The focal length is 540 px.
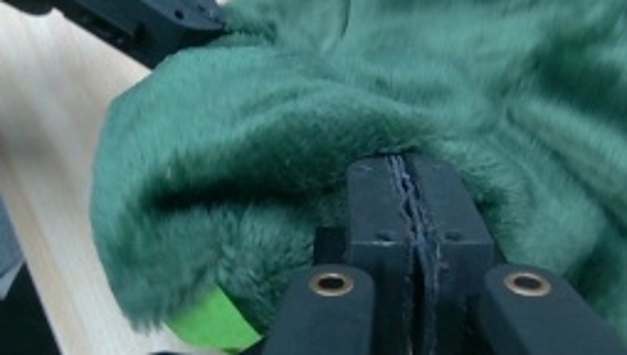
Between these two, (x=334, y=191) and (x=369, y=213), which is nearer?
(x=369, y=213)

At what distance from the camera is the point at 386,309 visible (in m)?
0.078

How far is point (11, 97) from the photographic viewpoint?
11.30 inches

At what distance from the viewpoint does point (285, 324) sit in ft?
0.205

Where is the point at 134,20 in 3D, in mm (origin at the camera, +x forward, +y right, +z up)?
(149, -49, 43)

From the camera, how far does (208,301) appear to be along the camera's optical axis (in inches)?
4.05

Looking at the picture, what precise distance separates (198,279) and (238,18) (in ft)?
0.319

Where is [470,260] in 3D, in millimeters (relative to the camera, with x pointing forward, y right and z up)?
(74, 22, -12)

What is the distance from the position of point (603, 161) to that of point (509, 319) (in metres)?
0.067

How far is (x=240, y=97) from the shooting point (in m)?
0.110

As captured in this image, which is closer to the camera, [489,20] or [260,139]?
[260,139]

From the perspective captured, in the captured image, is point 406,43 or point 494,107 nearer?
point 494,107

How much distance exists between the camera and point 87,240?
215 millimetres

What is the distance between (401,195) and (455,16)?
76 mm

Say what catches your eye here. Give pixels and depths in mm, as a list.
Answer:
- bright green tag [211, 319]: 105 mm

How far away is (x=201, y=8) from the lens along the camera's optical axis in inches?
6.01

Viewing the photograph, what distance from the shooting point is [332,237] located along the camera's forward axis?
95 mm

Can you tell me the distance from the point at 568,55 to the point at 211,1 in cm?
9.9
